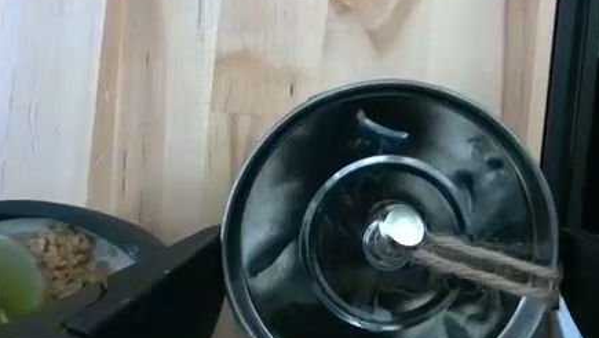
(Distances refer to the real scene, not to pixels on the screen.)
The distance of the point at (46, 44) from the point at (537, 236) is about 209 mm.
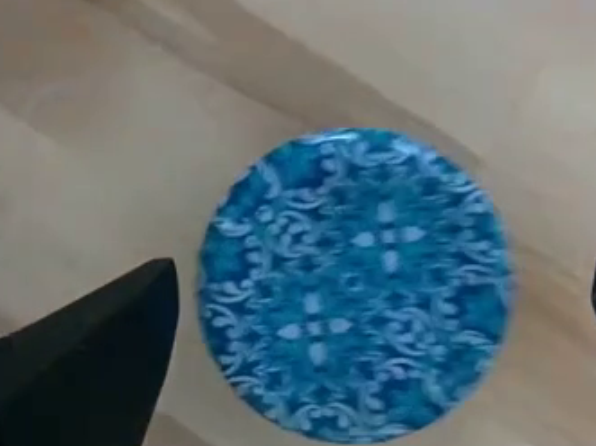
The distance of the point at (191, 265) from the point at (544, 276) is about 92 mm.
